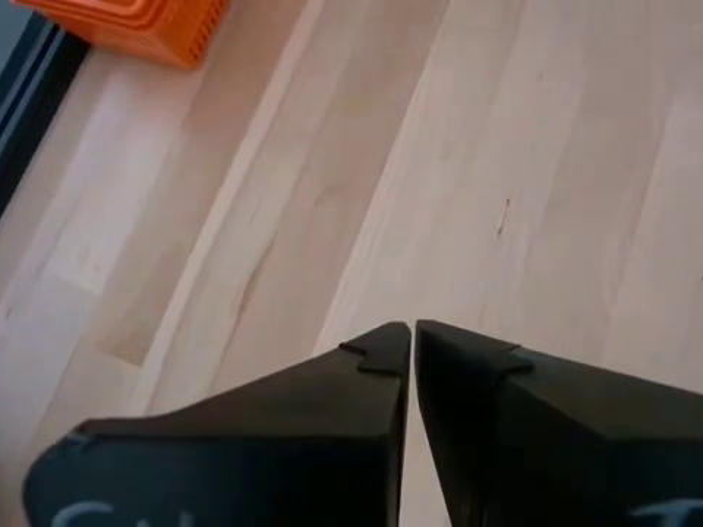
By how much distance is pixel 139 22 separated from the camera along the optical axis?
31.7 centimetres

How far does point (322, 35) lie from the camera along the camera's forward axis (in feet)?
1.231

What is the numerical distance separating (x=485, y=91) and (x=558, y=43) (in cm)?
6.5

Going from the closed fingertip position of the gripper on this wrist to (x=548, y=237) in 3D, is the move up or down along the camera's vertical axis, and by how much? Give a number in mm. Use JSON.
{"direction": "up", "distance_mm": 36}

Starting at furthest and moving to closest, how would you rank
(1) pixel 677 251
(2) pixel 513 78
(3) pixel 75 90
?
(3) pixel 75 90 > (2) pixel 513 78 > (1) pixel 677 251

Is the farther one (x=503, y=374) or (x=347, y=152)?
(x=347, y=152)

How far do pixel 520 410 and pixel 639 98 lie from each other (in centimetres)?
33.1

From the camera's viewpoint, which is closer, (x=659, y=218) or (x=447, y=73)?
(x=659, y=218)

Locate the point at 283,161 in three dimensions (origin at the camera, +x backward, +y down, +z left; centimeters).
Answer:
(-34.8, -7.4, 4.9)

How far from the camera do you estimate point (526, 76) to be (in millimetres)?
332

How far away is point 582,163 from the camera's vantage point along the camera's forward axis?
0.997ft

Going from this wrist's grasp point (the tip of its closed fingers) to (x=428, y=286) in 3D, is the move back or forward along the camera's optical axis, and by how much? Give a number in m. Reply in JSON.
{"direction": "forward", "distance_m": 0.191}

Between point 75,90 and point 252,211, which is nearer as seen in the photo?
point 252,211

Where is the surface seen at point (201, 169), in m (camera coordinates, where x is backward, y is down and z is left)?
(-0.359, -0.071, 0.112)

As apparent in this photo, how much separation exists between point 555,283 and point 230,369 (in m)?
0.211

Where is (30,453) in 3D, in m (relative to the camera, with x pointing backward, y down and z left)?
(-0.316, 0.126, 0.213)

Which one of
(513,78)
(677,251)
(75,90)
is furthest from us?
(75,90)

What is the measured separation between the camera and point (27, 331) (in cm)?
34.5

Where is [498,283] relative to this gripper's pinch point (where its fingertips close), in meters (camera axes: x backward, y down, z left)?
(-0.183, -0.008, -0.078)

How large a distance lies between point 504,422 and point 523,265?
0.245m

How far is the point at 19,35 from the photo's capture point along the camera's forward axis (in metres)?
0.424

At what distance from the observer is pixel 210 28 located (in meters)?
0.385

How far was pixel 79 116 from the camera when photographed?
15.78 inches

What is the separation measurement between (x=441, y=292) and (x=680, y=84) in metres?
0.214

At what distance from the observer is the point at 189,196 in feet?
1.161

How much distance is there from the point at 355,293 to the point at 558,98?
19.3 centimetres

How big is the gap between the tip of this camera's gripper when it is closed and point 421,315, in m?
0.189
